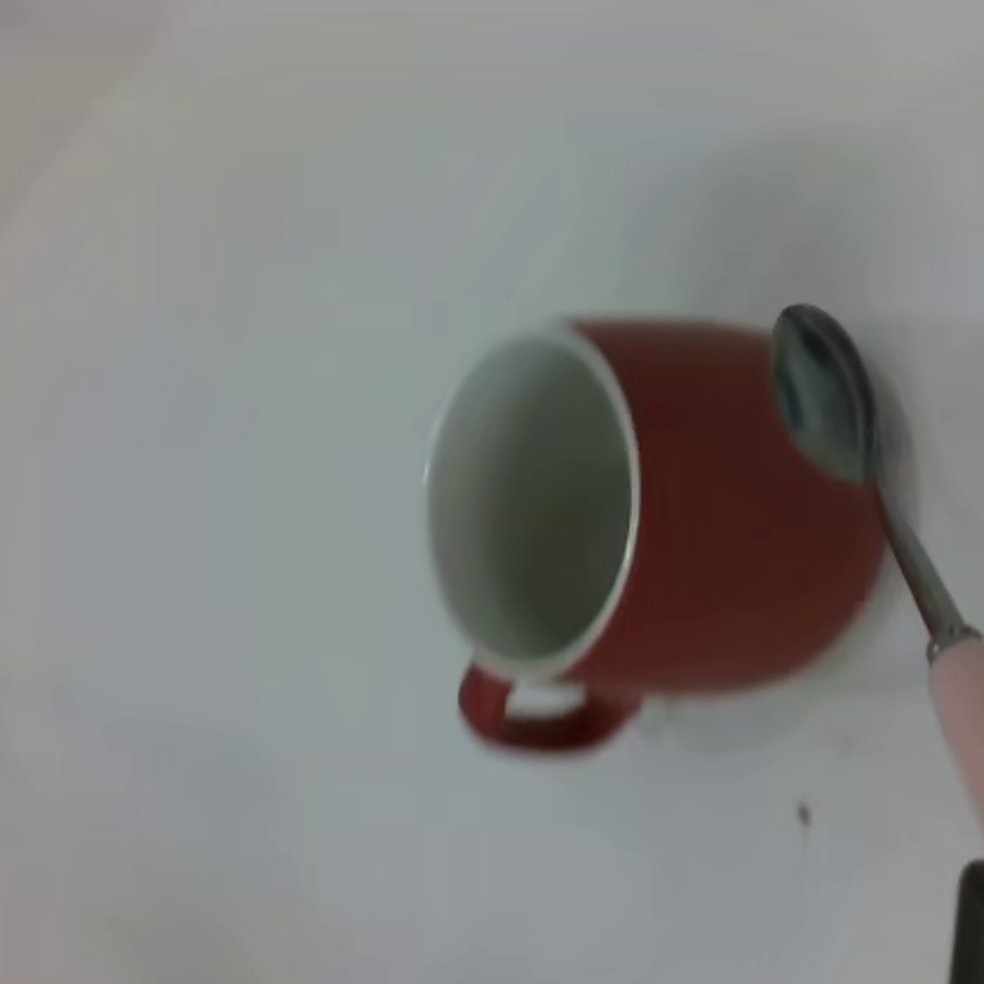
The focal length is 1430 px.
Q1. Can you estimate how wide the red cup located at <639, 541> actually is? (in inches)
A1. 3.9

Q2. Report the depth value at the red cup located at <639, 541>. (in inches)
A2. 11.6

